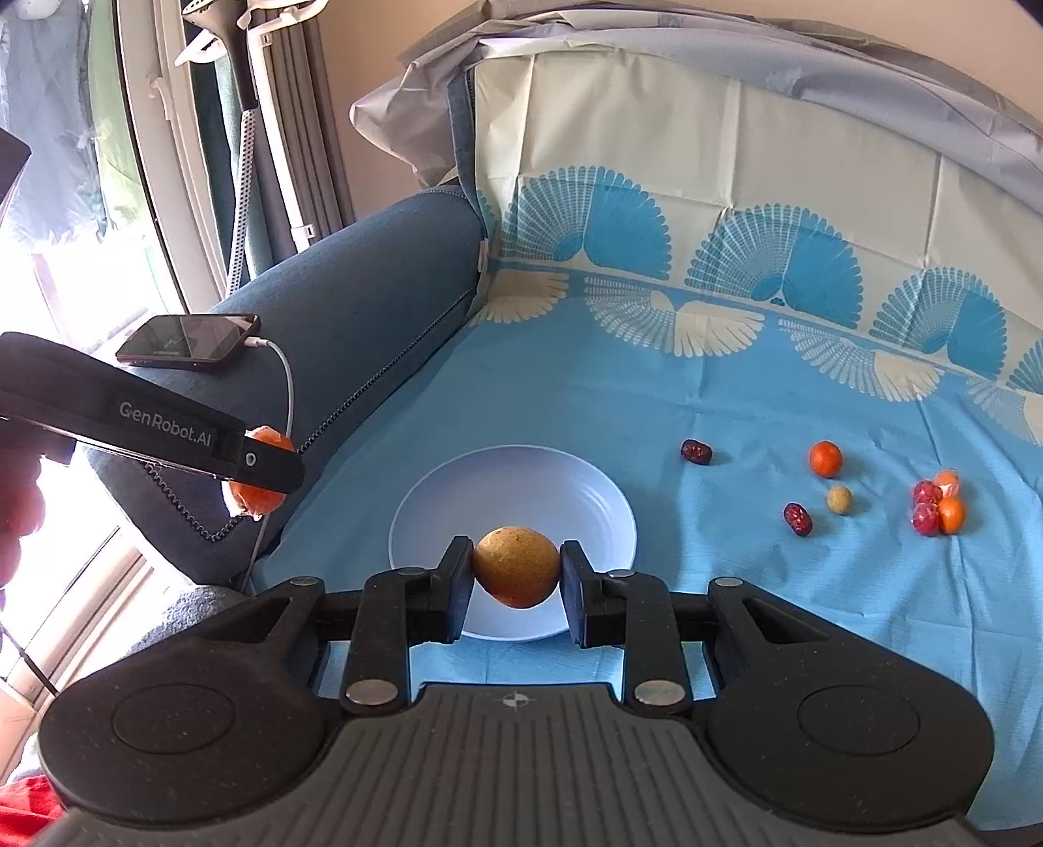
Does the brownish-yellow round fruit near (x=515, y=563) fit in 0.4 inches of space side to side? Answer yes or no.
No
What's the distance to the brownish-yellow round fruit near (x=515, y=563) from the camera position? Round it. Write numbers in words.
Five inches
Work out how far the orange fruit near (x=823, y=460) is from the camera's viewpoint. Round it. Write numbers in words.
Sixteen inches
Distance, the brownish-yellow round fruit near (x=515, y=563) to the orange fruit near (x=823, y=460)? Round it. Write numbers in words.
Sixteen inches
